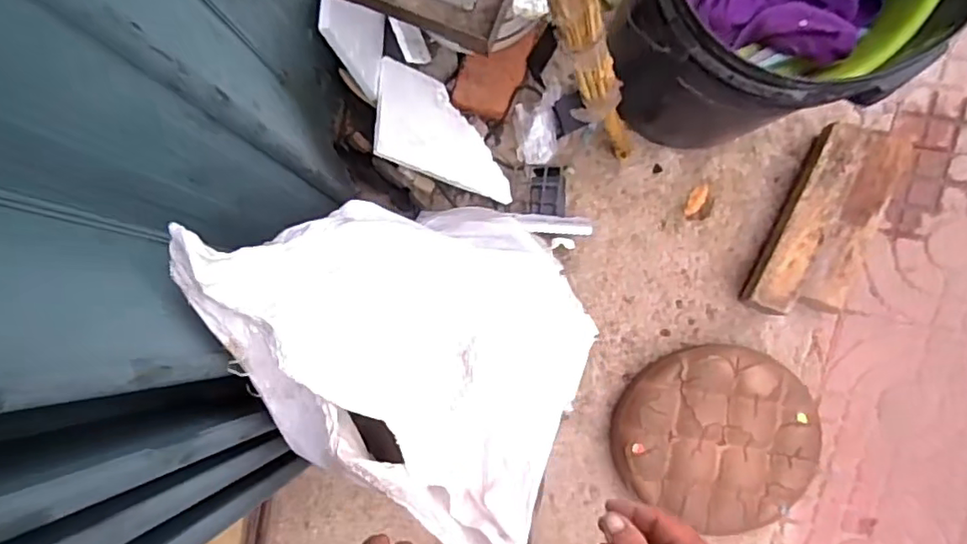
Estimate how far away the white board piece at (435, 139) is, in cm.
102.8
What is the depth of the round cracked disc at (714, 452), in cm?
104.6
